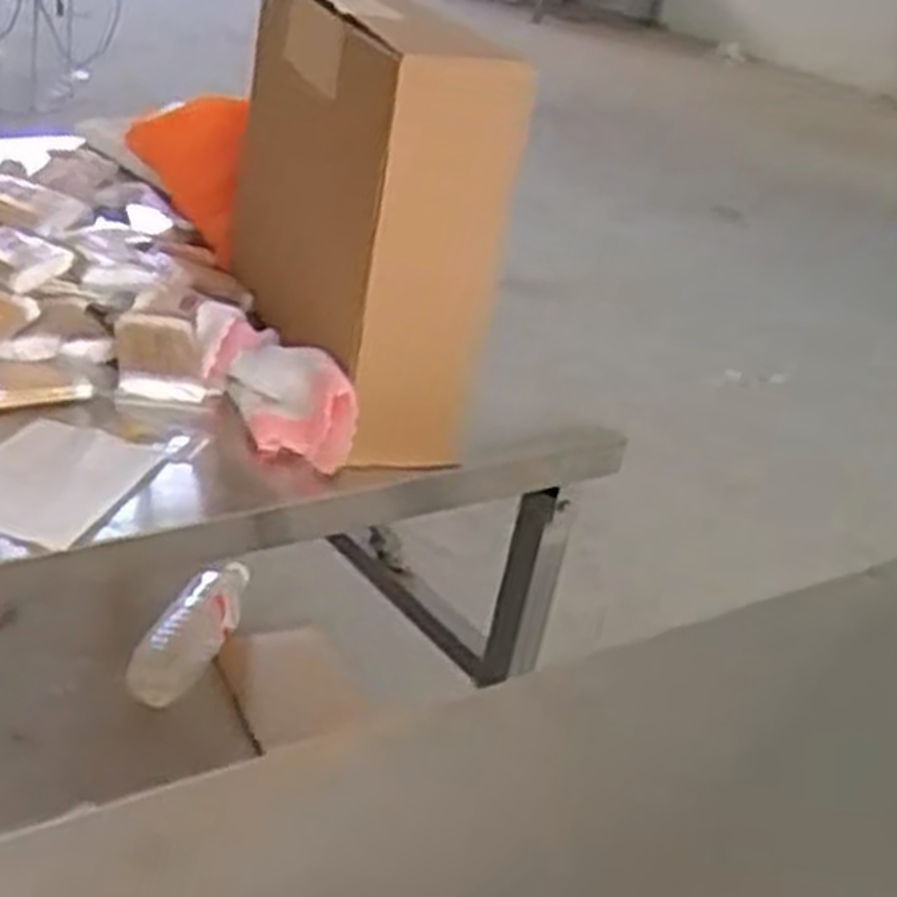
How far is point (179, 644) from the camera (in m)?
1.288
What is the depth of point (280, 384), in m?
0.782
